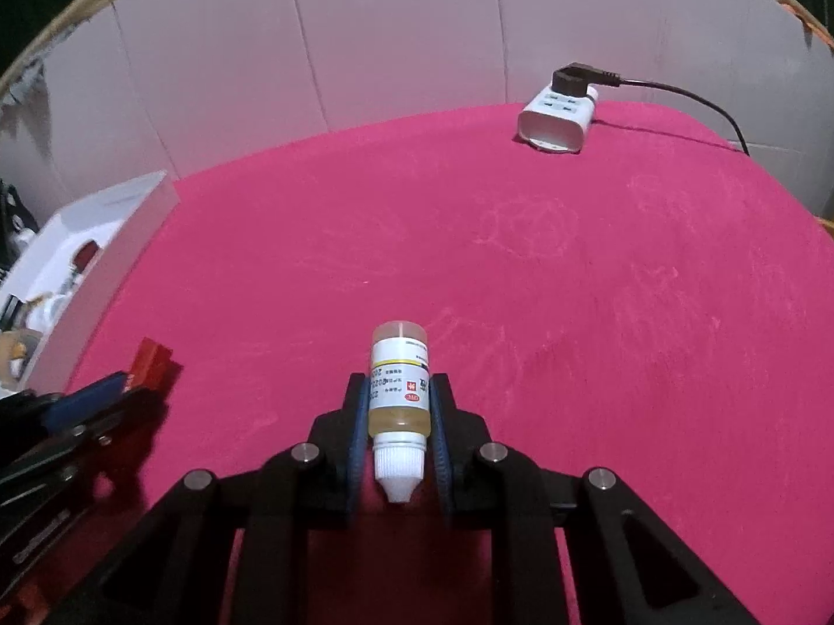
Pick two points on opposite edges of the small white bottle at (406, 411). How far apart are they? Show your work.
Actual size ≈ 1.8 cm
Opposite edges: (369, 411), (429, 411)
Size in pixels = 429 − 369 = 60 px
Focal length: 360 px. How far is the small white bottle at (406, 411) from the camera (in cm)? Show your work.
Distance from the camera = focal length × actual size / size in pixels = 360 × 1.8 / 60 = 10.8 cm
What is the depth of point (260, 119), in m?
0.328
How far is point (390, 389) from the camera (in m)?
0.106
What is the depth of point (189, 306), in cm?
19.9
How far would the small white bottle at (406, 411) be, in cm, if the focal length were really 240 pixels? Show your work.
Distance from the camera = focal length × actual size / size in pixels = 240 × 1.8 / 60 = 7.2 cm
